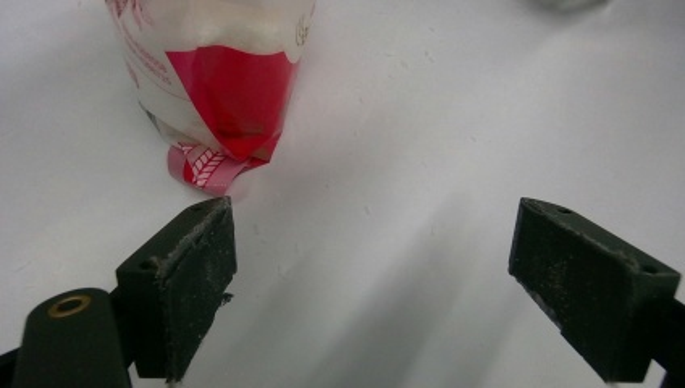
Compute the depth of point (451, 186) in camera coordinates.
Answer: 151 mm.
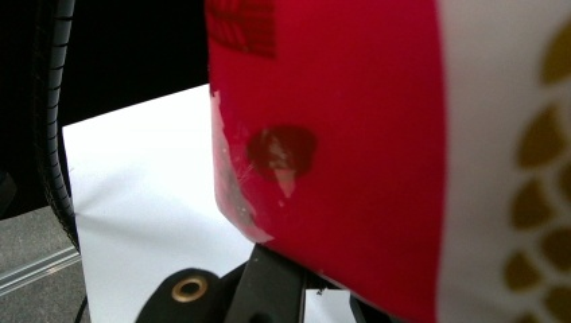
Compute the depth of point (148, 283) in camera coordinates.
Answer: 174 mm.
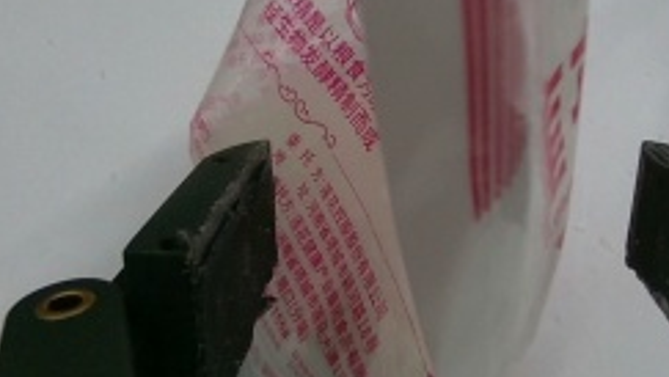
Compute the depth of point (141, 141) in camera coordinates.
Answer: 240 mm.
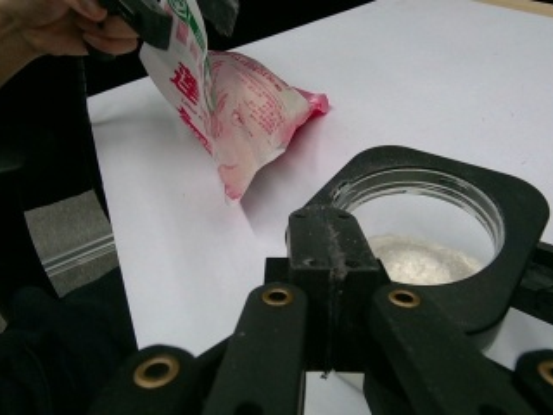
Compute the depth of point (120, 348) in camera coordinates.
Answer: 310 mm.
